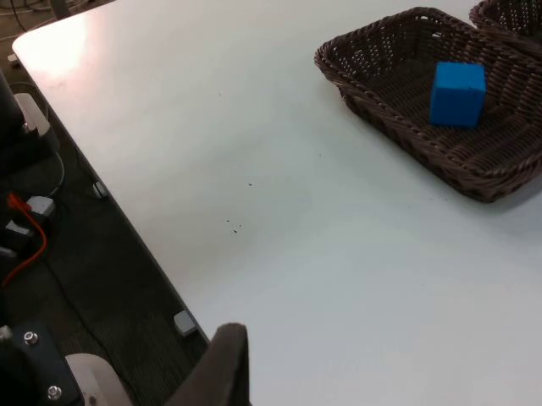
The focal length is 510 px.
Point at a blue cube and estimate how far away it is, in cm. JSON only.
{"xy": [457, 94], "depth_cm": 55.4}
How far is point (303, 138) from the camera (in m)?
0.615
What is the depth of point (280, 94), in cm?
67.9
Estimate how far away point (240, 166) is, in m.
0.591
